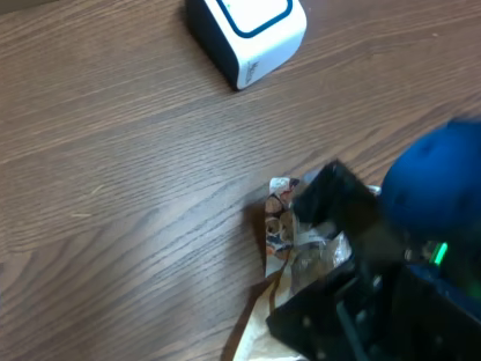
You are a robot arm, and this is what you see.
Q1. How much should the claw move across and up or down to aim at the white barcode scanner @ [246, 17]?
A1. 5.3 centimeters to the right and 3.2 centimeters up.

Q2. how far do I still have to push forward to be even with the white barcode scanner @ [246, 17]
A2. Approx. 30.2 centimeters.

